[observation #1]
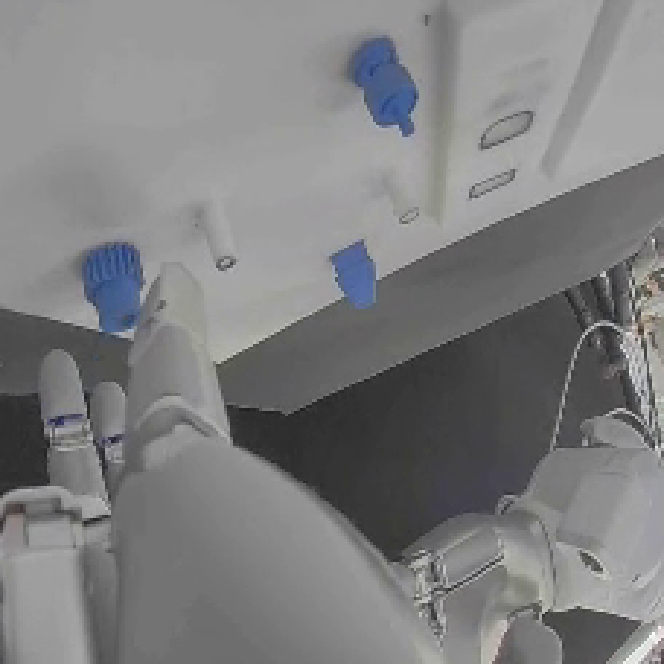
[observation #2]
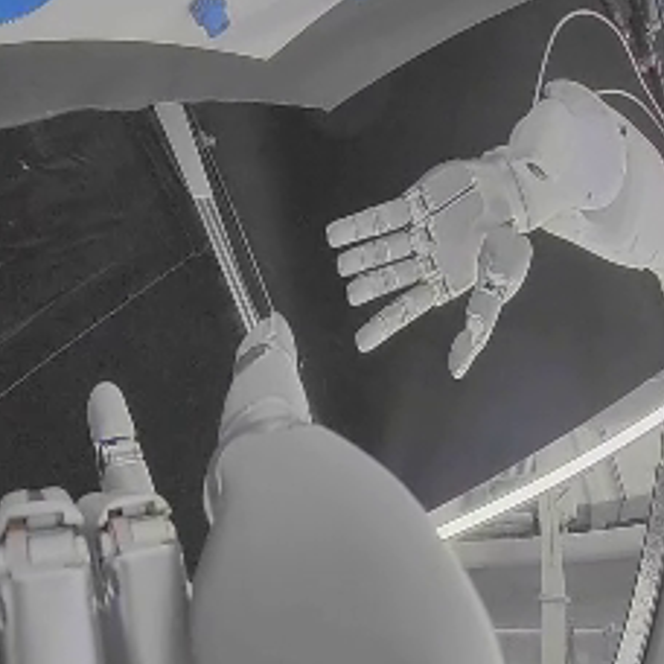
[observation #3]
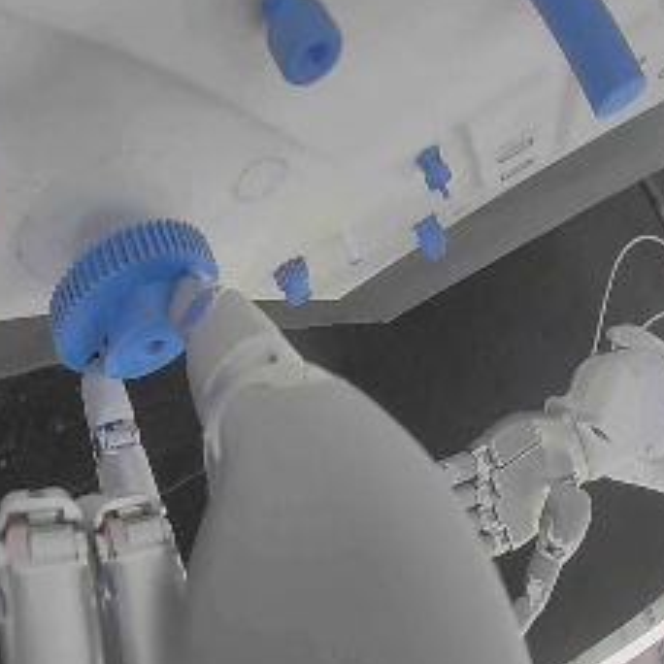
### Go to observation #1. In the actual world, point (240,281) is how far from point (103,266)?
8.3 cm.

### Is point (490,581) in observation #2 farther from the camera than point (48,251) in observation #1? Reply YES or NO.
YES.

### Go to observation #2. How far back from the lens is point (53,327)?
57.1 cm.

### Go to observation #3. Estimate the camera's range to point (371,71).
11.6 cm.

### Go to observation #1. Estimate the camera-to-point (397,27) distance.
10.5 cm.

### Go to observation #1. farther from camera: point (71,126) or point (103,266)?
Point (103,266).

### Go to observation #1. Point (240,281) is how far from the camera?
19.8 cm.

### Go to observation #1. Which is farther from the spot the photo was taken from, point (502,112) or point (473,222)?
Point (473,222).

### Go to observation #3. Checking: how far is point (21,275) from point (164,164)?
6.2 cm.

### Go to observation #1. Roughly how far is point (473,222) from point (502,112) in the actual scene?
10.6 cm.

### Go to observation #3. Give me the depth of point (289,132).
12.1 cm.

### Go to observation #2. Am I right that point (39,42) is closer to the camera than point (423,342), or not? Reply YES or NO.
YES.

